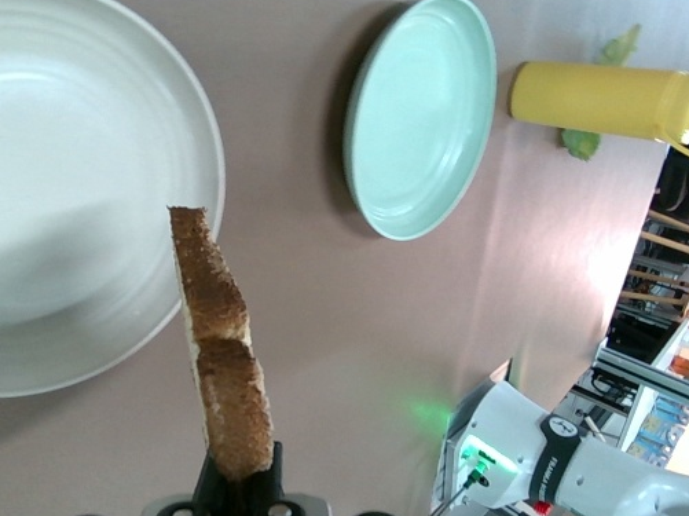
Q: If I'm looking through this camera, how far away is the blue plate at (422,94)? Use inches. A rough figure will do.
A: 18 inches
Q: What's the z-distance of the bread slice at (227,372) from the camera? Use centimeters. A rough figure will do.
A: 13 centimeters
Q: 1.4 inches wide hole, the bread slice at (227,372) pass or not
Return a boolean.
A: true
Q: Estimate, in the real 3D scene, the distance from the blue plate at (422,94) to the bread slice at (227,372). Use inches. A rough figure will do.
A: 15 inches
